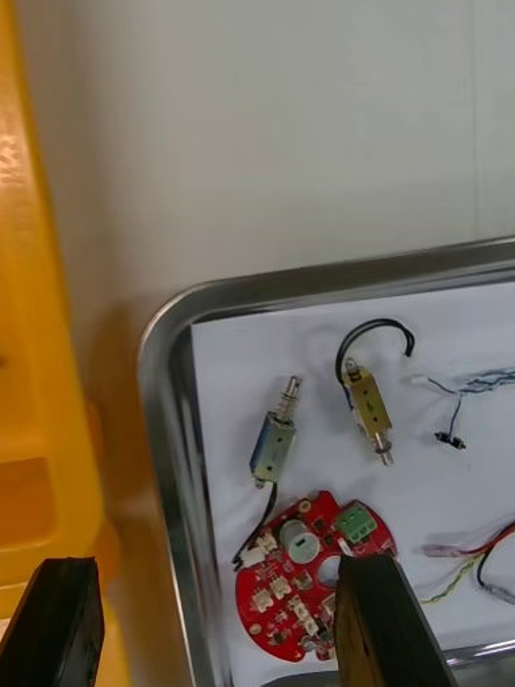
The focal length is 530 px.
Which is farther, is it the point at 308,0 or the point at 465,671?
the point at 465,671

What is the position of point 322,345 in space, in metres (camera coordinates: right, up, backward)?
(0.032, -0.001, -0.266)

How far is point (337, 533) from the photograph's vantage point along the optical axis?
283 mm

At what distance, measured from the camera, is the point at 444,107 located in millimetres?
252

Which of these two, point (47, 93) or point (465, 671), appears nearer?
point (47, 93)

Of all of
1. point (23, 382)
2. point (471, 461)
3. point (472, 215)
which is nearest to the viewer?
point (23, 382)

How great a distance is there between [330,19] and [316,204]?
0.269ft

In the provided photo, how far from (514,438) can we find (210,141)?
0.223 meters

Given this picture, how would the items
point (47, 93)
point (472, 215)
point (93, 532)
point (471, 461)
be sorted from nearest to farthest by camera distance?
point (93, 532) → point (47, 93) → point (472, 215) → point (471, 461)

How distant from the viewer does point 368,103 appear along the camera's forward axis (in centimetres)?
24.5

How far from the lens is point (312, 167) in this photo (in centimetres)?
24.7

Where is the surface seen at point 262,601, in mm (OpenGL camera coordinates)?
(3, -133, -280)

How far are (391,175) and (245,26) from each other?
95 mm

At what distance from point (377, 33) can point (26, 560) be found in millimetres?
267

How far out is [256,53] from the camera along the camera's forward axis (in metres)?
0.232

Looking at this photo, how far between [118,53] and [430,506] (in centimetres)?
27.4

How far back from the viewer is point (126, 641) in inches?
11.10

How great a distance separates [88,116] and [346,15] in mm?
125

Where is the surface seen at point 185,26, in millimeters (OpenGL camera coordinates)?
(-31, 139, -224)

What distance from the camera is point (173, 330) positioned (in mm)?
224

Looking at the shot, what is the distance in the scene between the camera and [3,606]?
0.196 m

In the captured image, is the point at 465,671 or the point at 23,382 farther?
the point at 465,671

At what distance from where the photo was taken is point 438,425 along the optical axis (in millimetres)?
287
